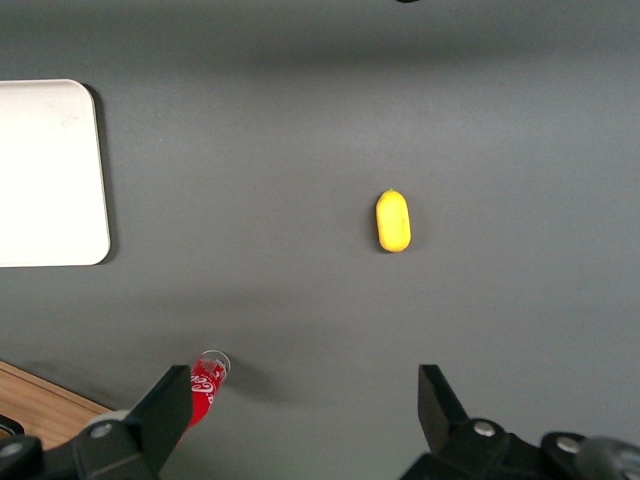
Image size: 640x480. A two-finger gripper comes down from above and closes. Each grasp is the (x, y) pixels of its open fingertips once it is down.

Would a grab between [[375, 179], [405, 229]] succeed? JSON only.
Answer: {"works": false, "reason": "finger_hits_object"}

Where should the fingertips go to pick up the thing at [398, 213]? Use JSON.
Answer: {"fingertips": [[369, 222], [411, 218]]}

